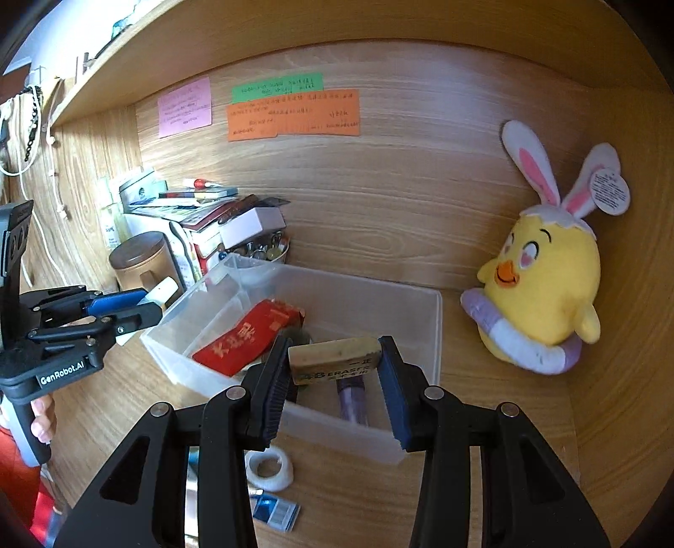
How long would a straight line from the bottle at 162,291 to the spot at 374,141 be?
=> ~28.7 cm
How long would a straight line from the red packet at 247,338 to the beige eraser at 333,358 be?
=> ~18.8 cm
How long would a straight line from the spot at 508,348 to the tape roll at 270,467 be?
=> ~23.2 cm
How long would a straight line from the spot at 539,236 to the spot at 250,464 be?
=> ~32.3 cm
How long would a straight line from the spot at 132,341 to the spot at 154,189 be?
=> ~29.7 cm
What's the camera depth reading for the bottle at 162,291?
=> ~17.6 cm
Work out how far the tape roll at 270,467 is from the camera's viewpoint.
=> ~17.6 cm
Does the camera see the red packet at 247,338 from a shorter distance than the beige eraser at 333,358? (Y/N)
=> N
